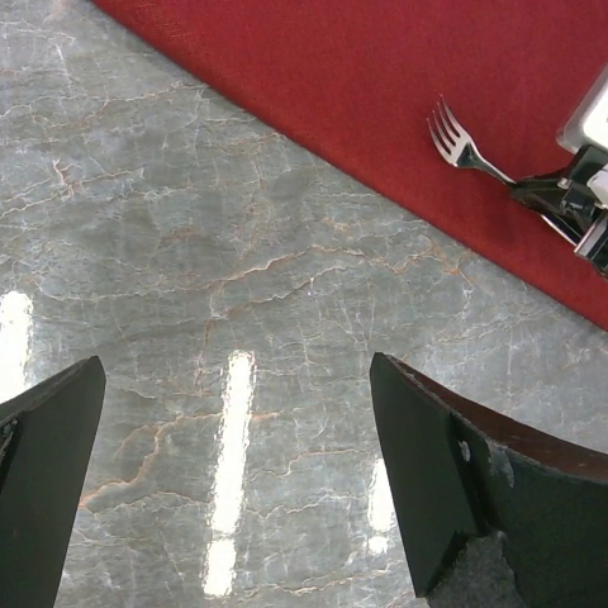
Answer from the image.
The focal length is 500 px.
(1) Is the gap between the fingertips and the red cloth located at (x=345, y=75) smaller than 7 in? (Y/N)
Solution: N
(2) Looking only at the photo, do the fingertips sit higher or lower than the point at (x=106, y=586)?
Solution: higher
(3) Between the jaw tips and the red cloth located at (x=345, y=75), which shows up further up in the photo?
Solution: the red cloth located at (x=345, y=75)
